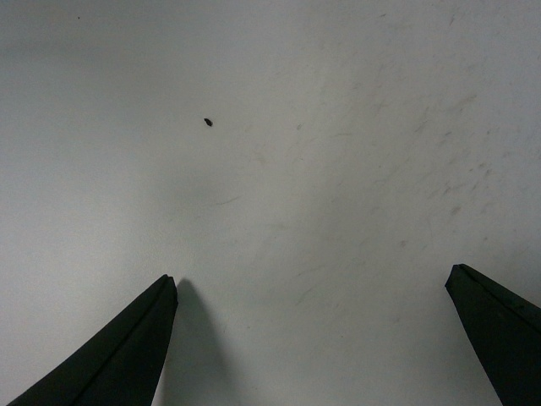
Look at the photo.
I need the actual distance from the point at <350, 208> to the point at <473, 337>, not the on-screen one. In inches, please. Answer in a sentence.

The distance of the point at <350, 208> from the point at <473, 337> is about 1.9 in.

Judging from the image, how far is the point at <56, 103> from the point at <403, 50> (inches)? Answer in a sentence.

The real-world distance between the point at <56, 103> and the point at <403, 50> is approximately 4.9 in.

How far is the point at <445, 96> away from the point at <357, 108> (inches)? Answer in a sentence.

Going straight from the point at <445, 96> to the point at <357, 108> covers 1.2 in.

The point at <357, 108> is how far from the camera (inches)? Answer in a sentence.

Looking through the camera, the point at <357, 108> is about 4.4 in away.

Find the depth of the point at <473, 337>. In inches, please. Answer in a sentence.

The camera depth at the point at <473, 337> is 3.5 in.

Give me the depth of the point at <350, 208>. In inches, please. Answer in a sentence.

The point at <350, 208> appears at a camera distance of 4.1 in.

